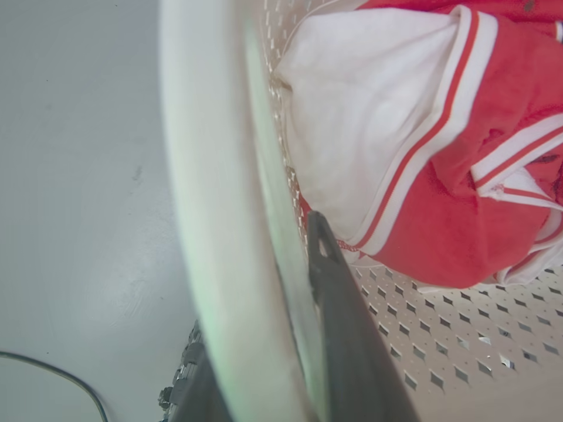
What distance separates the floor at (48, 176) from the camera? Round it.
About 37 cm from the camera.
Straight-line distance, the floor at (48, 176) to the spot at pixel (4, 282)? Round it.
15 cm
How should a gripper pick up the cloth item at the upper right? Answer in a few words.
Pinch a fold and lift gently.
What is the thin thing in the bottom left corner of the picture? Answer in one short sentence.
It is a thin, dark, curved cable.
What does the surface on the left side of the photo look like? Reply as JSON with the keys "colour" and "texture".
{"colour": "grey", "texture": "smooth"}
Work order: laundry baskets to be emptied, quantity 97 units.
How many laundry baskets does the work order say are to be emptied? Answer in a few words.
97 units
